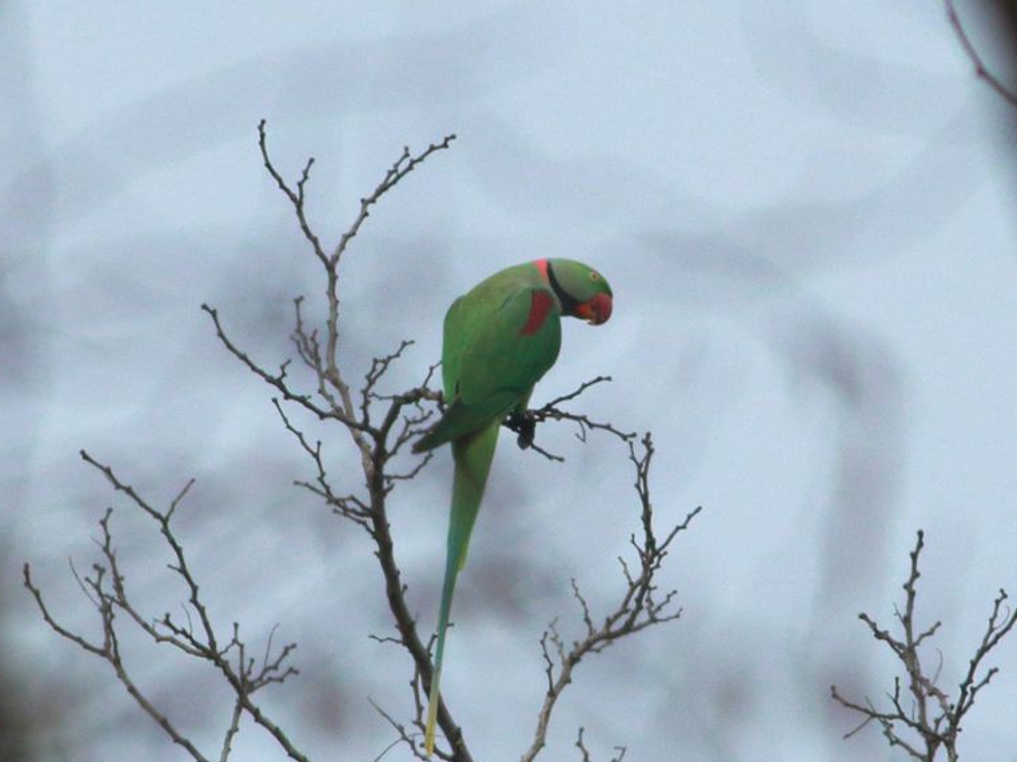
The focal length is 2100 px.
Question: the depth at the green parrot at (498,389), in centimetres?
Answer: 185.7 centimetres

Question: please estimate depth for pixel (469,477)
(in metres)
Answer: 1.825 metres

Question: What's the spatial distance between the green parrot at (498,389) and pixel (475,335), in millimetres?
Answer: 87 millimetres

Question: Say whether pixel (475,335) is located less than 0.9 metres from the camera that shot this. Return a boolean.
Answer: False

